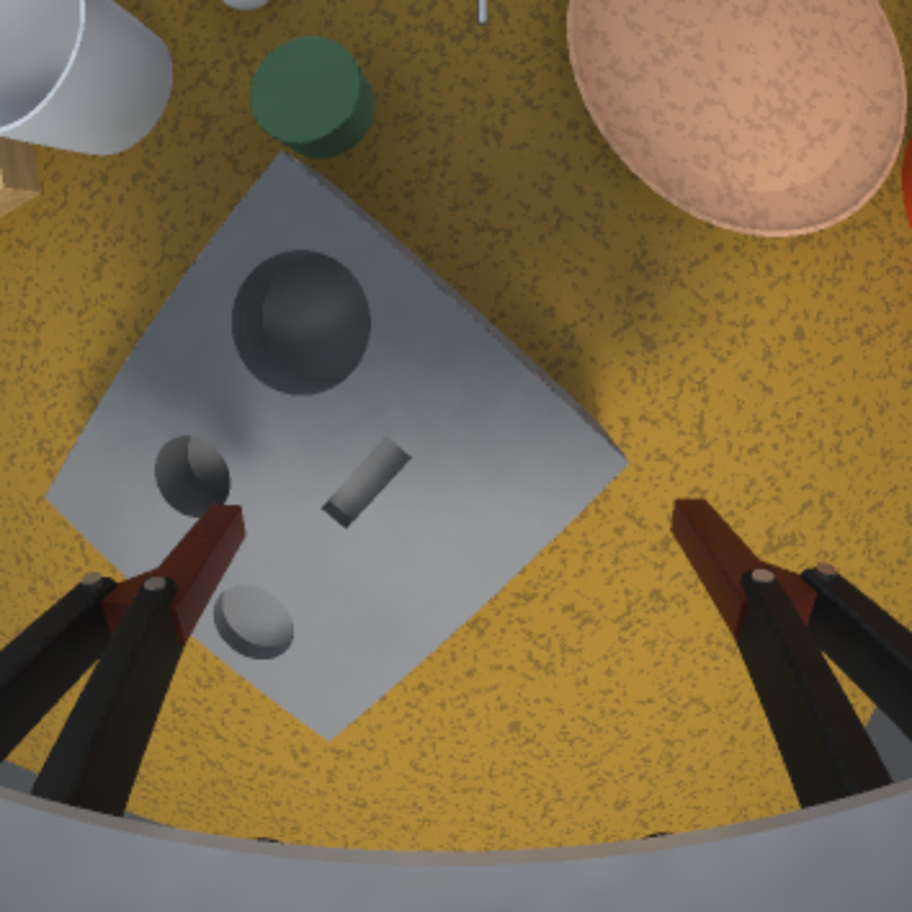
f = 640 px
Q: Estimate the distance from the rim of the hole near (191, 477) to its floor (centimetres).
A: 2.4
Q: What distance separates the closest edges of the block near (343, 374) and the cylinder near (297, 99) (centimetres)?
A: 0.7
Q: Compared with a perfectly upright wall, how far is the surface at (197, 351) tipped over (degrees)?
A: 90
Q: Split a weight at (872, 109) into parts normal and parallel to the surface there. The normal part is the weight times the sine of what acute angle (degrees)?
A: 65
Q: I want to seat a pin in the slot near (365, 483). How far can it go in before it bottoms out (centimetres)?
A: 0.8
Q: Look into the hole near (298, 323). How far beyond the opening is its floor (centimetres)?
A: 2.6
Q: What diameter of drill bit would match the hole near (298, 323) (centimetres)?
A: 4.0
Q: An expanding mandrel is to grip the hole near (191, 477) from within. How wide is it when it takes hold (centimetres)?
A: 2.6
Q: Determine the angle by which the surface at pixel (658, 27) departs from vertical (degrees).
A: 90
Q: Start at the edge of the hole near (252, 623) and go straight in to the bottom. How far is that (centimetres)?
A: 0.8
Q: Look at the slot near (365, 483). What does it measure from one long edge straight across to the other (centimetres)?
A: 1.0
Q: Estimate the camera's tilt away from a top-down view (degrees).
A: 16
